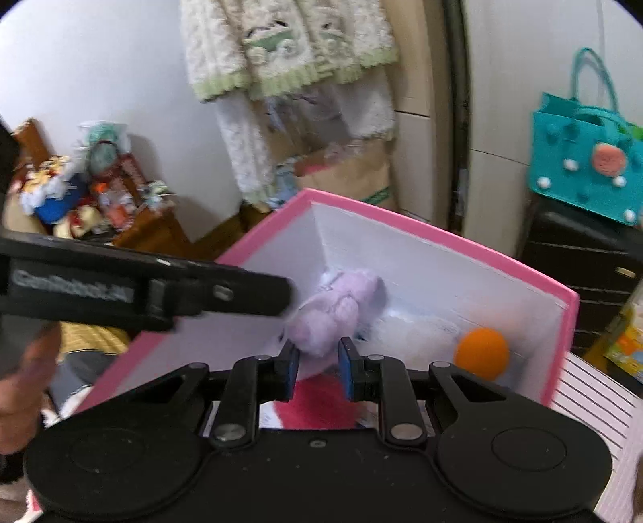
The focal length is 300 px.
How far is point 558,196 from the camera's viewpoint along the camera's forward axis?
0.477 meters

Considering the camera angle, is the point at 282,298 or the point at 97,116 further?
the point at 97,116

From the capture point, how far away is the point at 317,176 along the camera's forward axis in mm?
878

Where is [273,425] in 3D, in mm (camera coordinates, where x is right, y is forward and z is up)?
(-34, 216, -115)

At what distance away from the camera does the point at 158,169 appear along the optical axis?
43.03 inches

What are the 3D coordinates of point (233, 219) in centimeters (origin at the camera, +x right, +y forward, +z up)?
(-43.2, 148.8, 30.9)

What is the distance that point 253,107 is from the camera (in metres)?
0.677

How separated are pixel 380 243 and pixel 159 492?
204 millimetres

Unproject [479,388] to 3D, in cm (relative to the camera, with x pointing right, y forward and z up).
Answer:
(4.6, 7.2, -3.1)

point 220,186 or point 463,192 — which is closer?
point 463,192

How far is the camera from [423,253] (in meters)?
0.190

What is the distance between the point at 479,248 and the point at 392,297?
0.102m

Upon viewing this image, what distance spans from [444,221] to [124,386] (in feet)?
4.150

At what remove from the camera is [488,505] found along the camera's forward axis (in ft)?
0.104

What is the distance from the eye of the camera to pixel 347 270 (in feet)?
0.901

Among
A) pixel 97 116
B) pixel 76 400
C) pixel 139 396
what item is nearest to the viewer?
pixel 139 396

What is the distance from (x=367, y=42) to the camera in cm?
62.0

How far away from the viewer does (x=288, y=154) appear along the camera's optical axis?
1248 mm

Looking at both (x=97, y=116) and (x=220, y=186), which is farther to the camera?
(x=220, y=186)

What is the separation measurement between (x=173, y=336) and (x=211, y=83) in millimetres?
603

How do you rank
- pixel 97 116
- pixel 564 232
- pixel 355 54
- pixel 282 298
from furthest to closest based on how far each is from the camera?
pixel 97 116 → pixel 355 54 → pixel 564 232 → pixel 282 298

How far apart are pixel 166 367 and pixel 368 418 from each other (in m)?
0.142

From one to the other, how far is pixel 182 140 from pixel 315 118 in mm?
582
